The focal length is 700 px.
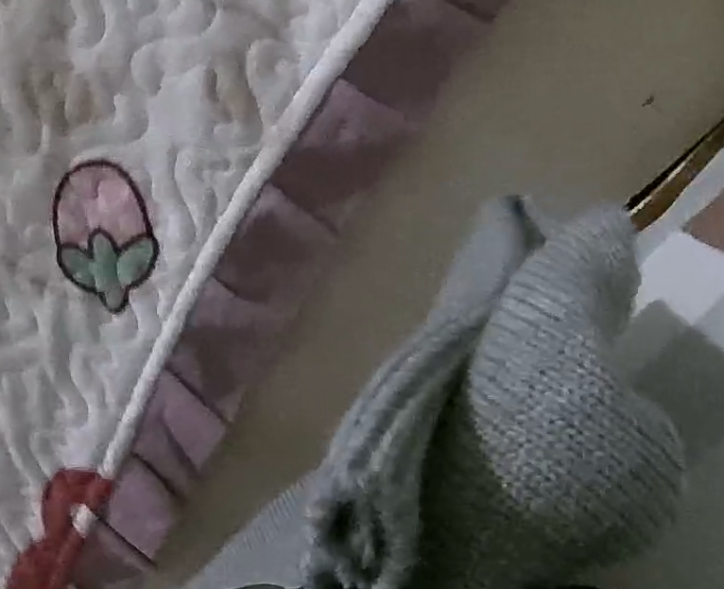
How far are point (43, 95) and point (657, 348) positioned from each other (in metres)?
0.317

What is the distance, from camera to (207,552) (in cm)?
41.8

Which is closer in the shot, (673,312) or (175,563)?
(673,312)

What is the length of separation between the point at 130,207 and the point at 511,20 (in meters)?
0.210

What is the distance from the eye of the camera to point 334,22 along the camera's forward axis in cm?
31.9

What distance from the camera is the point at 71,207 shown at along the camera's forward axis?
0.353 meters

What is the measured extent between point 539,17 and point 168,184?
200 mm

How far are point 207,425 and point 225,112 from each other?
17.1 cm

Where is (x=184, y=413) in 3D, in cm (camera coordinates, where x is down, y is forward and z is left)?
(6.4, 38.5, 9.9)

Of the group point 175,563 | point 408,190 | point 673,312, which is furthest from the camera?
point 175,563

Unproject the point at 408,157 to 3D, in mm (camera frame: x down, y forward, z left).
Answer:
(-68, 347, -22)

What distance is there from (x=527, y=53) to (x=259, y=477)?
0.274m

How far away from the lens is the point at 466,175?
352mm

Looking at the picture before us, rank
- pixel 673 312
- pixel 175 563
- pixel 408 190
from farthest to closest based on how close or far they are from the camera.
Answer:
pixel 175 563 > pixel 408 190 > pixel 673 312

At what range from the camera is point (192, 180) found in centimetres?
34.7

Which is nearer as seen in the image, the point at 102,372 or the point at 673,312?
the point at 673,312

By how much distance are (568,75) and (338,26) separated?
115 mm

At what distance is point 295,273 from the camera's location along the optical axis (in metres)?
0.362

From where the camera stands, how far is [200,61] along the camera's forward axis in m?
0.328

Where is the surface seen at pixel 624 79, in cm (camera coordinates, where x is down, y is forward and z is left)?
(-11.4, 33.9, -13.2)

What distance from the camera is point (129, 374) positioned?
38.0cm

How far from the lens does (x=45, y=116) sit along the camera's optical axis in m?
0.336
